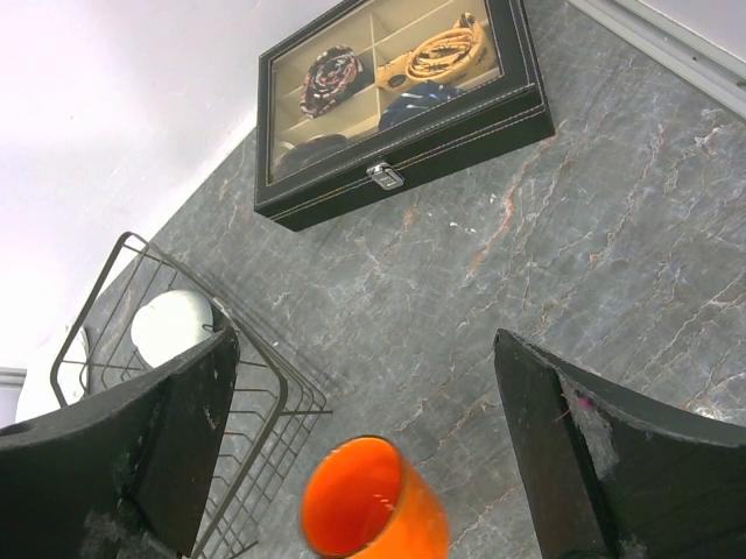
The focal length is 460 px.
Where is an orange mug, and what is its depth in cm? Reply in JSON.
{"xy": [368, 507], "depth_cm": 36.4}
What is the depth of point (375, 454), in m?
0.348
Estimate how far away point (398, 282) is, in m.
0.500
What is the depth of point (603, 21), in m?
0.450
